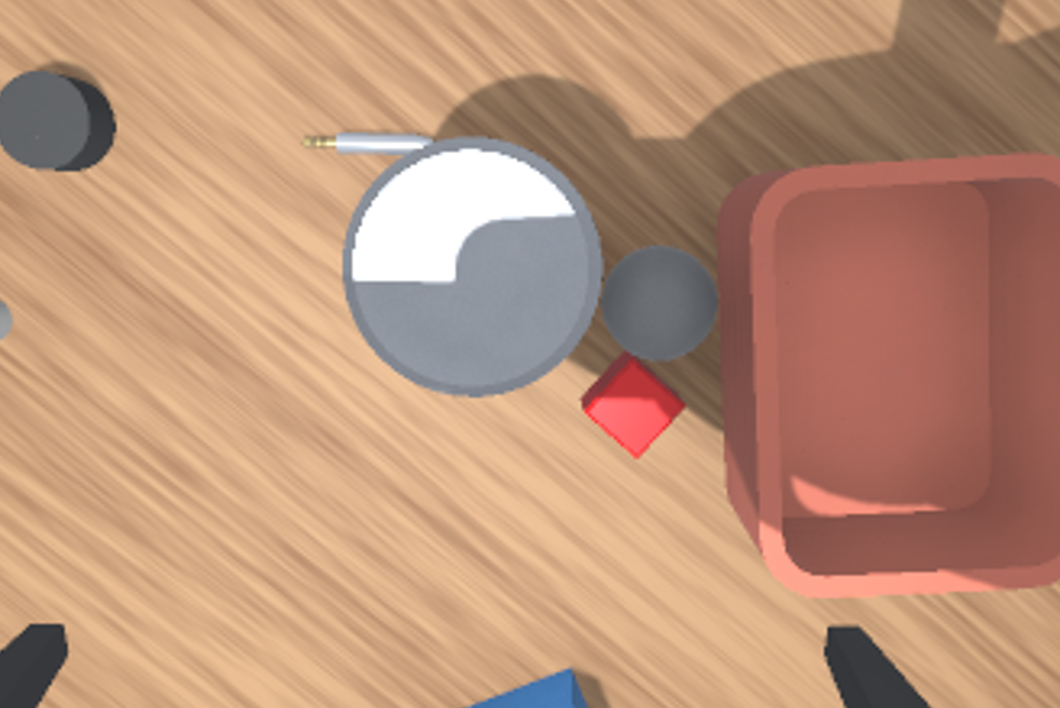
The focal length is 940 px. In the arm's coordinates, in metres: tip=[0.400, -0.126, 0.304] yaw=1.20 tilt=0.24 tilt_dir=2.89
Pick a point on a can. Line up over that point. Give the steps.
Can: at (473, 266)
Where the gripper would land: (510, 352)
Error right in the image ≈ -0.007 m
Error up in the image ≈ 0.042 m
Image right, in the arm's axes = (cos(yaw), sin(yaw)) = (cos(1.20), sin(1.20)) = (0.362, 0.932)
Image up, in the arm's axes = (-sin(yaw), cos(yaw)) = (-0.932, 0.362)
Move = error right · image right + error up · image up = -0.007 · (0.362, 0.932) + 0.042 · (-0.932, 0.362) = (-0.042, 0.009) m
New position = tip + move = (0.400, -0.126) + (-0.042, 0.009) = (0.358, -0.117) m
Distance to move = √((-0.042)² + 0.009²) = 0.043 m
Lined up before moving (within 0.02 m)? 0.043 ≥ 0.02, so no
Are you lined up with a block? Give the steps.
Block: at (631, 402)
Where the gripper would land: (510, 352)
Error right in the image ≈ 0.046 m
Error up in the image ≈ -0.013 m
Image right, in the arm's axes = (cos(yaw), sin(yaw)) = (cos(1.20), sin(1.20)) = (0.362, 0.932)
Image up, in the arm's axes = (-sin(yaw), cos(yaw)) = (-0.932, 0.362)
Move = error right · image right + error up · image up = 0.046 · (0.362, 0.932) + (-0.013) · (-0.932, 0.362) = (0.029, 0.038) m
New position = tip + move = (0.400, -0.126) + (0.029, 0.038) = (0.429, -0.088) m
Distance to move = √(0.029² + 0.038²) = 0.048 m
Lined up (within 0.02 m)? 0.048 ≥ 0.02, so no
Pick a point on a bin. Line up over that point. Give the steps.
Bin: at (912, 373)
Where the gripper would land: (510, 352)
Error right in the image ≈ 0.159 m
Error up in the image ≈ -0.006 m
Image right, in the arm's axes = (cos(yaw), sin(yaw)) = (cos(1.20), sin(1.20)) = (0.362, 0.932)
Image up, in the arm's axes = (-sin(yaw), cos(yaw)) = (-0.932, 0.362)
Move = error right · image right + error up · image up = 0.159 · (0.362, 0.932) + (-0.006) · (-0.932, 0.362) = (0.063, 0.146) m
New position = tip + move = (0.400, -0.126) + (0.063, 0.146) = (0.463, 0.020) m
Distance to move = √(0.063² + 0.146²) = 0.159 m
Lined up before moving (within 0.02 m)? 0.159 ≥ 0.02, so no
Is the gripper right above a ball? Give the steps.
Ball: at (660, 302)
Where the gripper would land: (510, 352)
Error right in the image ≈ 0.054 m
Error up in the image ≈ 0.026 m
Image right, in the arm's axes = (cos(yaw), sin(yaw)) = (cos(1.20), sin(1.20)) = (0.362, 0.932)
Image up, in the arm's axes = (-sin(yaw), cos(yaw)) = (-0.932, 0.362)
Move = error right · image right + error up · image up = 0.054 · (0.362, 0.932) + 0.026 · (-0.932, 0.362) = (-0.005, 0.060) m
New position = tip + move = (0.400, -0.126) + (-0.005, 0.060) = (0.395, -0.066) m
Distance to move = √((-0.005)² + 0.060²) = 0.060 m
Lined up (within 0.02 m)? 0.060 ≥ 0.02, so no
